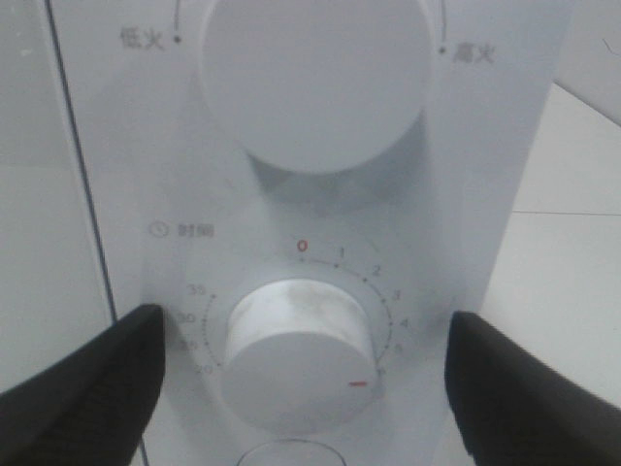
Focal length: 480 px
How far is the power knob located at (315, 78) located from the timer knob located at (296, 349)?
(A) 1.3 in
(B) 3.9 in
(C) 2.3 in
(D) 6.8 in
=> C
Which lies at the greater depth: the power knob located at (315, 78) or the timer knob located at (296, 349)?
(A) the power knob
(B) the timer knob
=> B
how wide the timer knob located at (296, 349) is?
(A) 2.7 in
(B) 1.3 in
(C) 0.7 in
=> B
